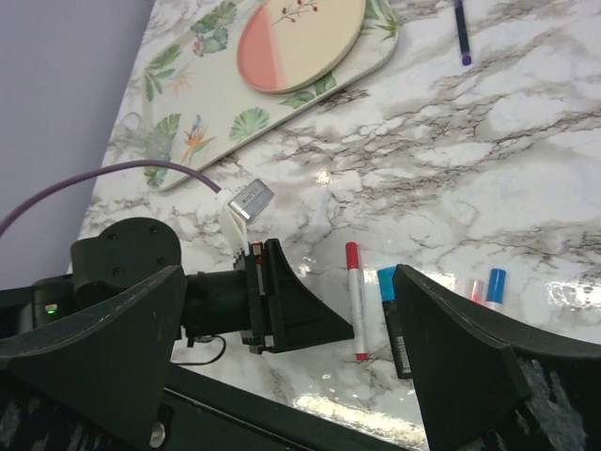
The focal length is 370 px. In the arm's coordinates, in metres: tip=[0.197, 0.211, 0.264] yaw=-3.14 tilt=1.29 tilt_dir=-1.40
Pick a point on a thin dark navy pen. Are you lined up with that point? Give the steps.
Thin dark navy pen: at (462, 28)
Where the gripper would land if lowered straight down: (430, 329)
Offset right in the picture: about 0.084 m
Offset up in the picture: about 0.323 m
Picture right, in the arm's axes = (cos(yaw), sin(yaw)) = (cos(-3.14), sin(-3.14)) = (-1.000, -0.002)
Picture up, in the arm's axes = (-sin(yaw), cos(yaw)) = (0.002, -1.000)
Move = offset right * picture right + offset up * picture up = 0.084 * (-1.000, -0.002) + 0.323 * (0.002, -1.000) = (-0.083, -0.323) m
Goal = tip + move = (0.197, 0.211) + (-0.083, -0.323) = (0.114, -0.112) m
Distance to move = sqrt((-0.083)^2 + (-0.323)^2) = 0.333 m
Lined up (within 0.02 m)? 0.333 >= 0.02, so no
